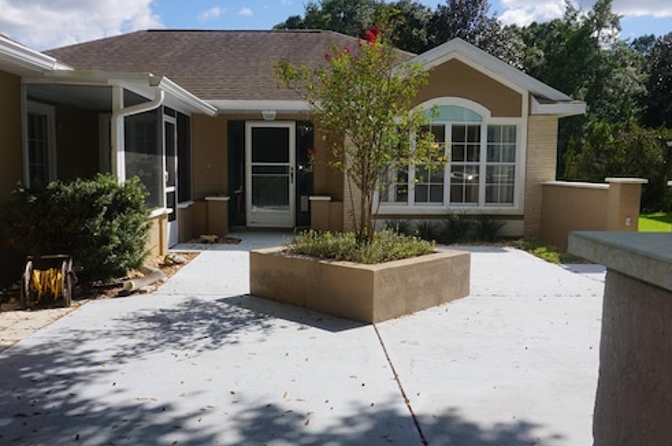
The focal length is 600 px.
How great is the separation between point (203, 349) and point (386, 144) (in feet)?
11.3

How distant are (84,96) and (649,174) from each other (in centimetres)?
1956

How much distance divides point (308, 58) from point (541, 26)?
73.9ft

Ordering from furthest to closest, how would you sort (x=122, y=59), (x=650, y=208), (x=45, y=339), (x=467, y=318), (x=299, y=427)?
(x=650, y=208) > (x=122, y=59) > (x=467, y=318) > (x=45, y=339) > (x=299, y=427)

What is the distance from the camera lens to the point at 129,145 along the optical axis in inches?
358

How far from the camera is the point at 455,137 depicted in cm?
1317

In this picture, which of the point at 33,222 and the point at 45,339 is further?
the point at 33,222

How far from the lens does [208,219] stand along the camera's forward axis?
13044 millimetres

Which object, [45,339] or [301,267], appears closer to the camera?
[45,339]

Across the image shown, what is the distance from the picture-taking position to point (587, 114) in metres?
28.7

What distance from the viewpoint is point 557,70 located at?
28.5 m

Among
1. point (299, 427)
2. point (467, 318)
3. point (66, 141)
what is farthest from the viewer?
point (66, 141)

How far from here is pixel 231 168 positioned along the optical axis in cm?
1370

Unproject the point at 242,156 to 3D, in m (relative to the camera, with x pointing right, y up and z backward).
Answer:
(-2.15, 1.53, -13.76)

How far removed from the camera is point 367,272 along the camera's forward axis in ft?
20.3

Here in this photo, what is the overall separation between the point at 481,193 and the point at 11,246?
30.8 ft

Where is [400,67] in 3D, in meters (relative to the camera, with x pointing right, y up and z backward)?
(0.78, 1.90, -7.32)

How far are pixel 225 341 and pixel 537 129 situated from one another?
32.6 feet

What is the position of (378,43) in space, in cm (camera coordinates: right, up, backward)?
(51, 216, -717)

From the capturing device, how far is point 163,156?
34.7ft

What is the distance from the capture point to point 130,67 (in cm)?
1485

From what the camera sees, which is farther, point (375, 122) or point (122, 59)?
point (122, 59)

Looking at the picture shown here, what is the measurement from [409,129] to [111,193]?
3821mm
